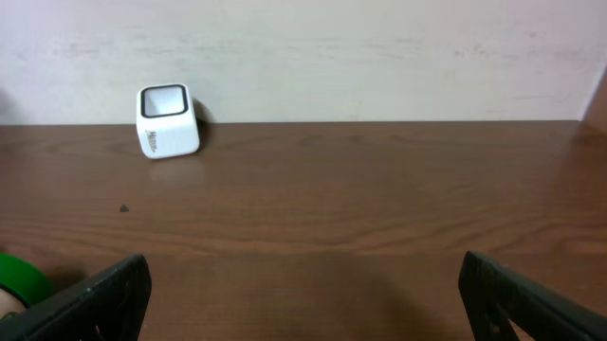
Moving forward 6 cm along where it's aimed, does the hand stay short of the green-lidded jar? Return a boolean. True
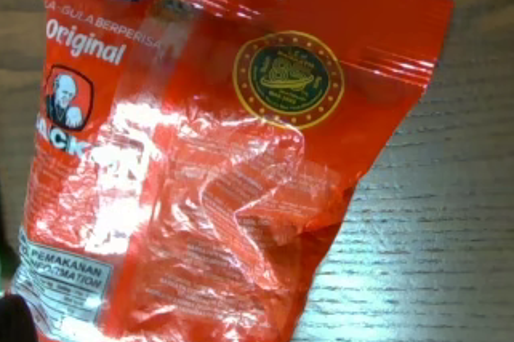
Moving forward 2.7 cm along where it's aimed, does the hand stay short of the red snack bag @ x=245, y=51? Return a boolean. True
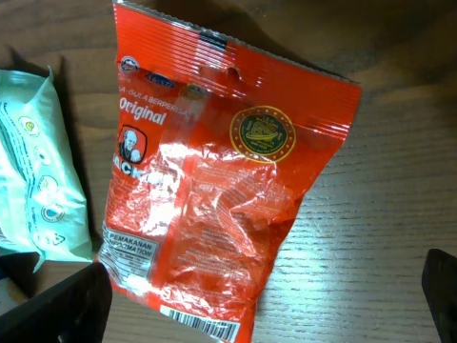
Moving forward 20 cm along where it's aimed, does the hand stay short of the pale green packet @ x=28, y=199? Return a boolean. False
